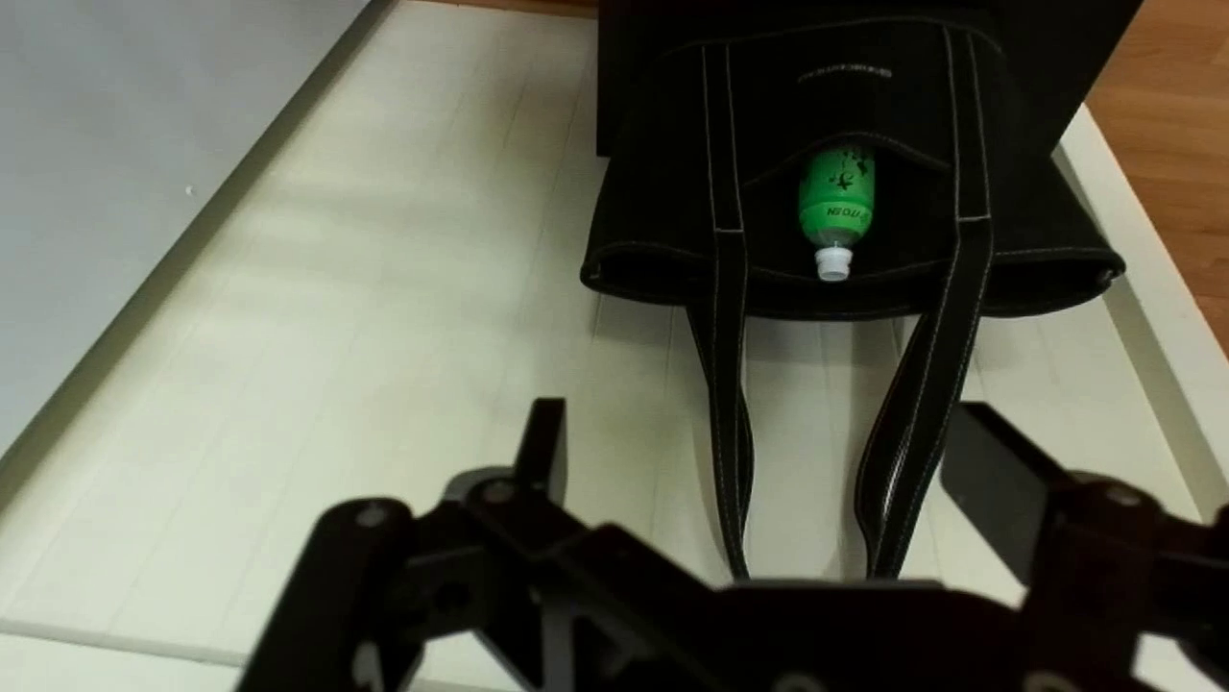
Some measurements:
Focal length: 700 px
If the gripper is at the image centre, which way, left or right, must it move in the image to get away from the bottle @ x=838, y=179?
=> left
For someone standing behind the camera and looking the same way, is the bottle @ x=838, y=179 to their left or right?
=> right
